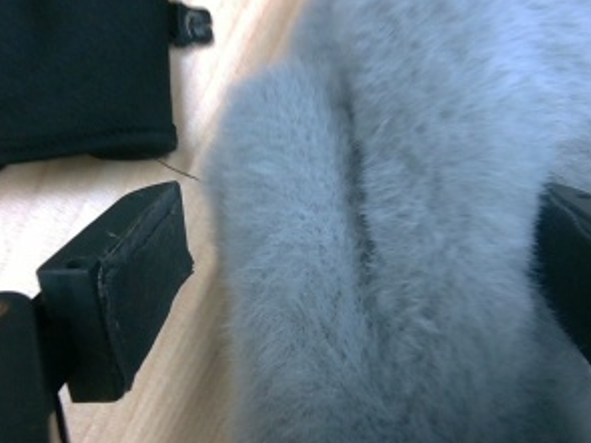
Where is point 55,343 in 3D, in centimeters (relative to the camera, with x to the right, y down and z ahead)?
(-3.8, 2.0, 7.2)

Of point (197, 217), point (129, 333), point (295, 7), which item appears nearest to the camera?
point (129, 333)

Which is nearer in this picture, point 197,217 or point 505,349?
point 505,349

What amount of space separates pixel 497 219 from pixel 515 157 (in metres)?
0.015

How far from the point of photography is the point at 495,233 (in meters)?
0.092

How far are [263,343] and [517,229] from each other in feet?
0.203

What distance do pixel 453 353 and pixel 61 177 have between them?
11.0 cm

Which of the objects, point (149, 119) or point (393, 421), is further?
point (149, 119)

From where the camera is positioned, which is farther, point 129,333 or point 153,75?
point 153,75

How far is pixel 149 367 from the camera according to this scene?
0.383ft

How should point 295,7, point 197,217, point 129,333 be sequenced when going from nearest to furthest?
point 129,333 → point 197,217 → point 295,7

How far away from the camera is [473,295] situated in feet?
0.297

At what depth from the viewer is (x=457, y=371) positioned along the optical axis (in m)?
0.089

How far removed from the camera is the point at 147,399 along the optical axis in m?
0.116

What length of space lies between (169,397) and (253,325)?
0.037 m

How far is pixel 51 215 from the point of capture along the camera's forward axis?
0.395 feet

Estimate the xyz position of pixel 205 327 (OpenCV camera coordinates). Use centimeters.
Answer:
(-2.4, 2.8, 11.8)

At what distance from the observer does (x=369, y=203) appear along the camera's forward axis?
99 millimetres

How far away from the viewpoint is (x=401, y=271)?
0.311 ft

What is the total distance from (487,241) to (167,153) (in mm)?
85

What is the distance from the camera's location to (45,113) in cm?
11.0

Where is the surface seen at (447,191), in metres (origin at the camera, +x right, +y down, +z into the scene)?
(0.034, -0.007, 0.096)

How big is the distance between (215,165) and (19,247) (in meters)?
0.056
